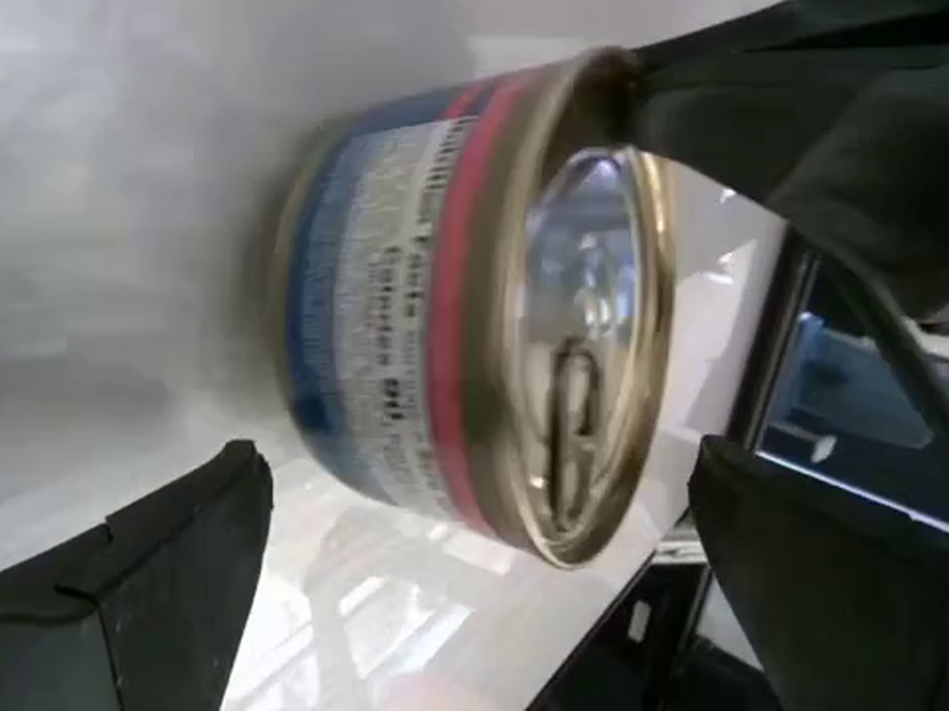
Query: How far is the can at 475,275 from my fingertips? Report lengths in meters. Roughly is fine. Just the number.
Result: 0.04
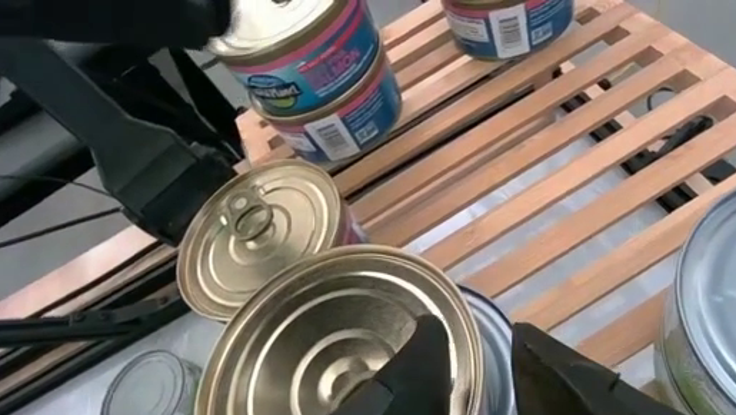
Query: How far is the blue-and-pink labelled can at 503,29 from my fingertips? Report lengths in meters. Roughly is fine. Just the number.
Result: 0.22
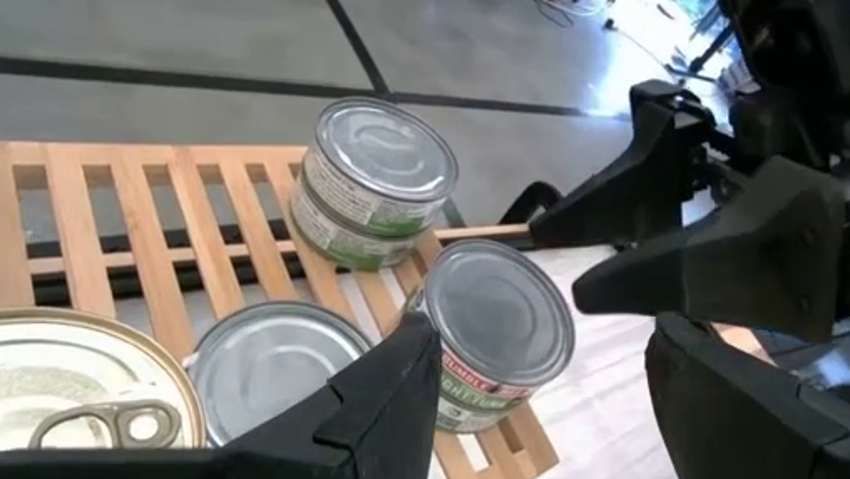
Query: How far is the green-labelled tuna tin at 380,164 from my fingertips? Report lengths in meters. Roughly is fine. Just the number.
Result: 0.23
